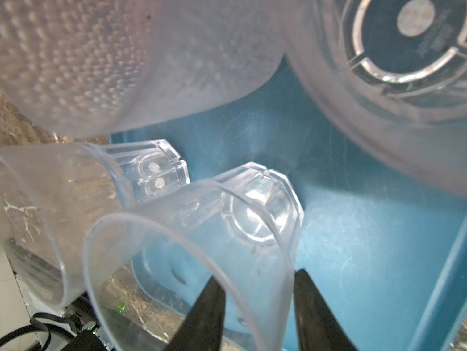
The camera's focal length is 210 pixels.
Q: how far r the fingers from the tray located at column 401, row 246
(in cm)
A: ~9 centimetres
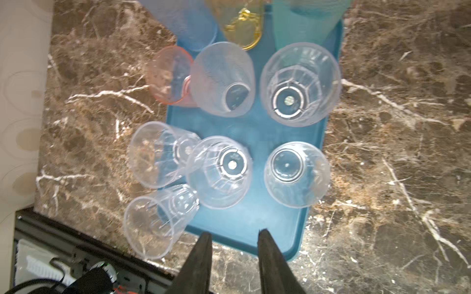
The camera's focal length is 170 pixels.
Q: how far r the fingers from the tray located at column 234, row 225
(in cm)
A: ~21 centimetres
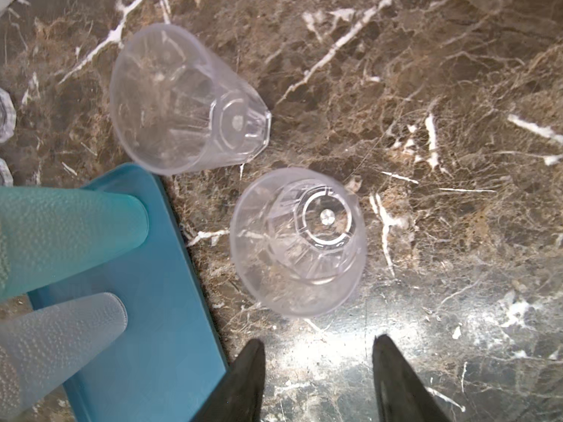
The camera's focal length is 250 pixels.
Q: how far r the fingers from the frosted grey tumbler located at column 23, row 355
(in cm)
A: ~28 centimetres
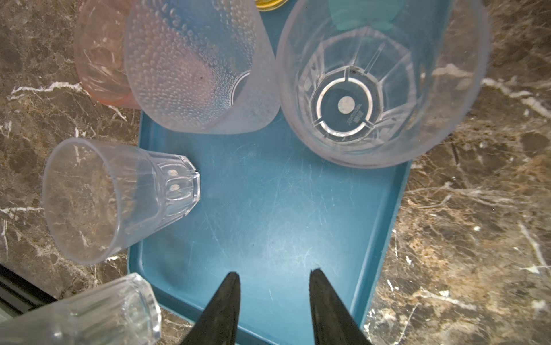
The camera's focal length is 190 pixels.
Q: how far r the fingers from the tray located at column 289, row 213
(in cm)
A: ~10 centimetres
